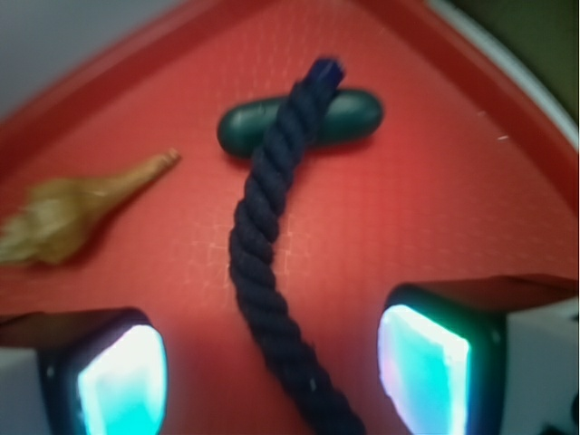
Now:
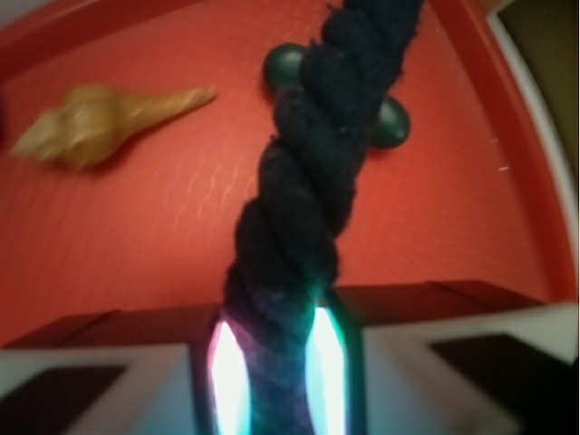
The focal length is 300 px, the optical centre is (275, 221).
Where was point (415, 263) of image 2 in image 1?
[442, 267]
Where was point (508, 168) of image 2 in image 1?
[508, 136]
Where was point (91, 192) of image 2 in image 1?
[76, 285]
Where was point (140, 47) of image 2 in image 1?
[100, 134]
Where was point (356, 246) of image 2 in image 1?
[368, 267]
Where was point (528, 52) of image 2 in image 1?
[484, 19]
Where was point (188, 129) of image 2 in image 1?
[159, 196]
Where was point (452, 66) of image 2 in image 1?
[409, 57]
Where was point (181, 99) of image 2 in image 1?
[144, 169]
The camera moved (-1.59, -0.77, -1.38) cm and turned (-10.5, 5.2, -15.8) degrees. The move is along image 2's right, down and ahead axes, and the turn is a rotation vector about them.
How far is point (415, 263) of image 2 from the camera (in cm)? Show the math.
In image 1: (442, 267)
Lens distortion: small
Corrected for the turn = (442, 267) rotated by (10.5, -5.2, 15.8) degrees = (395, 249)
Shift in x = 395 - 415 = -20 px
Pixels from centre = 395 - 275 = 120 px
Depth = (focal length · move right - pixels from centre · move ahead) / shift = (300 · (-1.59) - 120 · (-1.38)) / (-20) = (-477 - (-165.6)) / (-20) = -311.4 / (-20) = 15.6 cm
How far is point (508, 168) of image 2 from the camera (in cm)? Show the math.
In image 1: (508, 136)
Lens distortion: too large to triangulate
Depth ≈ 16.6 cm
